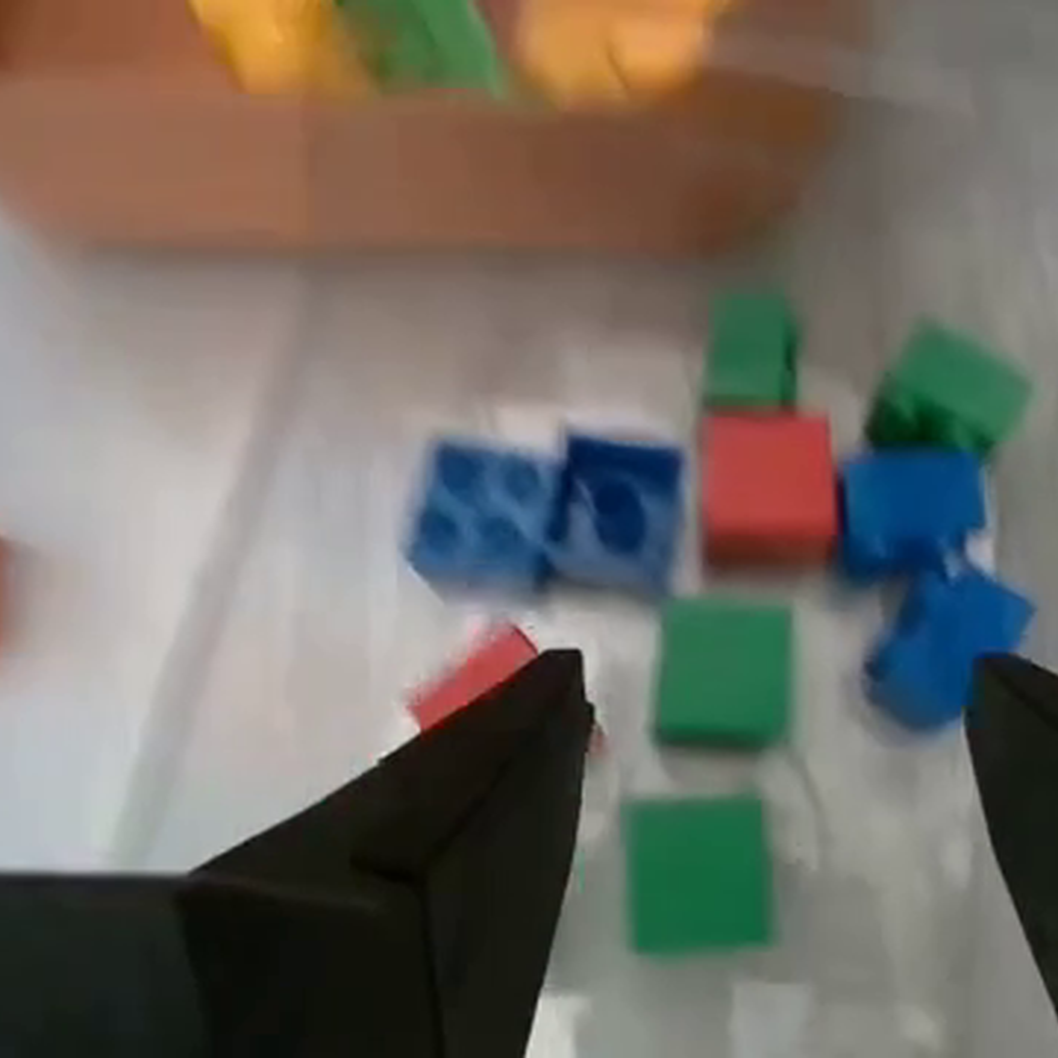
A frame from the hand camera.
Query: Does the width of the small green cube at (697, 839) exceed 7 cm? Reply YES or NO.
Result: NO
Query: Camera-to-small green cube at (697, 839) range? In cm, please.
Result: 20.1 cm
